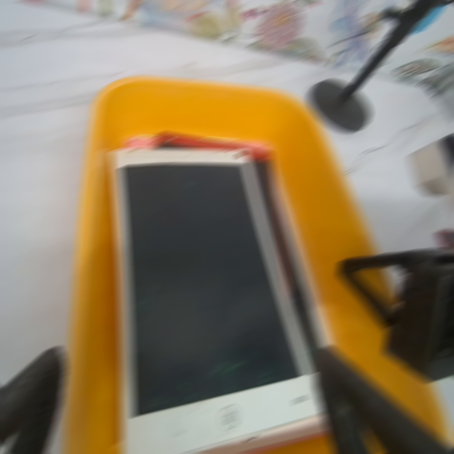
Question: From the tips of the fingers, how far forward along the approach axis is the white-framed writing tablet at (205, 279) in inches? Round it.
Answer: 5 inches along the approach axis.

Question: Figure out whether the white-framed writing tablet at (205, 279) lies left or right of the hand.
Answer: Right.

